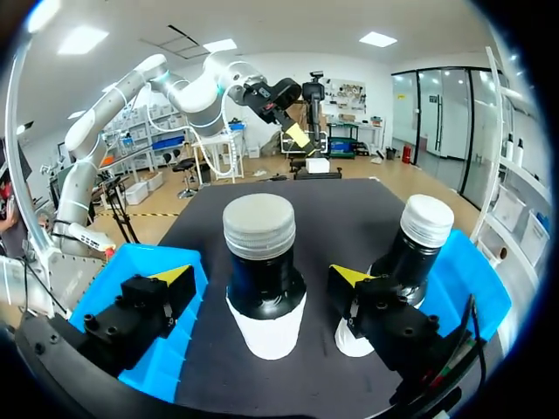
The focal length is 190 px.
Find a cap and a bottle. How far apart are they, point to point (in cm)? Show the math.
Cap: pixel (258, 220), depth: about 9.0 cm
Bottle: pixel (266, 290), depth: about 10.1 cm
Offset across the image: about 4.3 cm
Depth offset = 10.1 - 9.0 = 1.1 cm
Total distance = sqrt(offset across the image^2 + depth offset^2) = sqrt(4.3^2 + 1.1^2) = 4.4 cm
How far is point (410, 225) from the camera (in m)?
0.090
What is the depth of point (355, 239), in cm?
35.8
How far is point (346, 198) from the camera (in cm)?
52.0
